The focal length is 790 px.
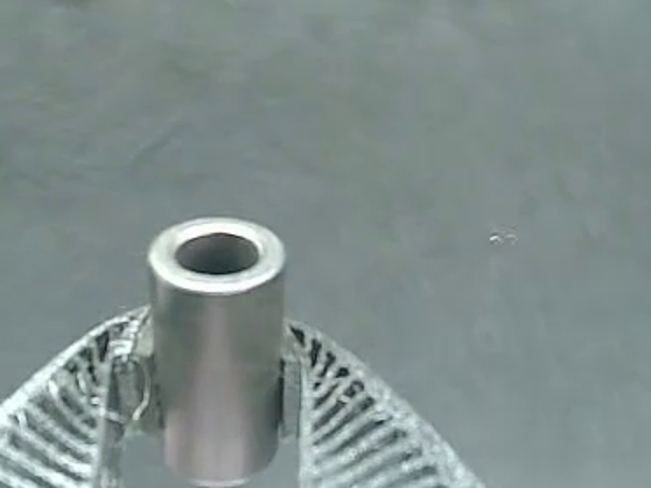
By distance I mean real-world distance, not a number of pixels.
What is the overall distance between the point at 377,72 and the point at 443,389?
112 millimetres

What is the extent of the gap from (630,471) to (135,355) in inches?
8.39

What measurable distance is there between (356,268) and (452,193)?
0.04 metres

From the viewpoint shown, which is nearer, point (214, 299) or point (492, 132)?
point (214, 299)

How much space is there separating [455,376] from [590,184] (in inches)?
3.22

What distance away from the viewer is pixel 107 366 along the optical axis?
0.11 meters

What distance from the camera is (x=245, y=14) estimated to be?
0.926 feet

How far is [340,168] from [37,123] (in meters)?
0.11

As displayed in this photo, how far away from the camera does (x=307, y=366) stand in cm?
12.0

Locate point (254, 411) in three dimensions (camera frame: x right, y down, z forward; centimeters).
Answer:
(-1.1, 2.6, 12.1)

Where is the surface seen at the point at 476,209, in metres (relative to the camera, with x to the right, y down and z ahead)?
(0.052, -0.012, 0.284)

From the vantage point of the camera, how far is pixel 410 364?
0.908 feet

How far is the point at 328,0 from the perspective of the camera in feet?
0.94

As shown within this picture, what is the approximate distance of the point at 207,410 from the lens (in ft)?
0.39

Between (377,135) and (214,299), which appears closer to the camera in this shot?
(214,299)

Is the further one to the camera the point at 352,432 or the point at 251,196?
the point at 251,196

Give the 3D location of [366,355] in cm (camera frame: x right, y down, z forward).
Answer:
(1.4, 3.8, 27.6)

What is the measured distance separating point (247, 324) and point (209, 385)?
12 mm

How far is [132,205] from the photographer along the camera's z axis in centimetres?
27.3

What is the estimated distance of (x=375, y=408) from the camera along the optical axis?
10.8cm

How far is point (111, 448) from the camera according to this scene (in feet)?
0.34
